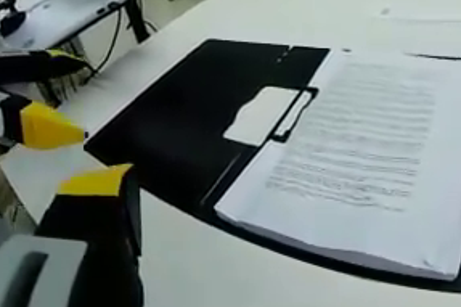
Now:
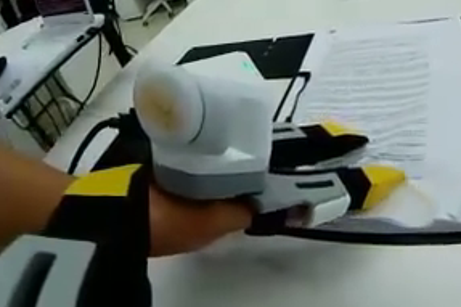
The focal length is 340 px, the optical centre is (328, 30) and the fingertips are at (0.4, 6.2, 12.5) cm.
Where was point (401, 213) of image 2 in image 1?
[378, 248]
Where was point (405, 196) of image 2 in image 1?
[384, 232]
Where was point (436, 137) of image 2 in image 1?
[425, 178]
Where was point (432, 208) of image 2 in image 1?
[408, 249]
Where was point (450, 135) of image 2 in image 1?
[440, 180]
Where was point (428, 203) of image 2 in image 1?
[404, 243]
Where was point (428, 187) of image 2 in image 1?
[407, 227]
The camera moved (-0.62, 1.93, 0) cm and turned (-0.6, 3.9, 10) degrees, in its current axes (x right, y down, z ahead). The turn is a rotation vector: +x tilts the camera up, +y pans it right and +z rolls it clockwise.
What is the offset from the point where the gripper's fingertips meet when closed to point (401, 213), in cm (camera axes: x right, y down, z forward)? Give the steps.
Same point in image 1: (378, 248)
Lens distortion: too large to triangulate
Estimated depth ~ 22.2 cm
Right of the camera ~ 5.5 cm
Down from the camera ~ 13.6 cm
Offset = (right, down, depth) - fingertips = (5.5, 13.6, 22.2) - (0.4, 6.2, 12.5) = (5.1, 7.4, 9.7) cm
Between the fingers? no
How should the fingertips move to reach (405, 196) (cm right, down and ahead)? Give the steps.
Same point in image 1: (384, 232)
Lens distortion: too large to triangulate
Estimated depth ~ 23.4 cm
Right of the camera ~ 5.9 cm
Down from the camera ~ 12.8 cm
Offset = (right, down, depth) - fingertips = (5.9, 12.8, 23.4) - (0.4, 6.2, 12.5) = (5.5, 6.6, 10.9) cm
Between the fingers? no
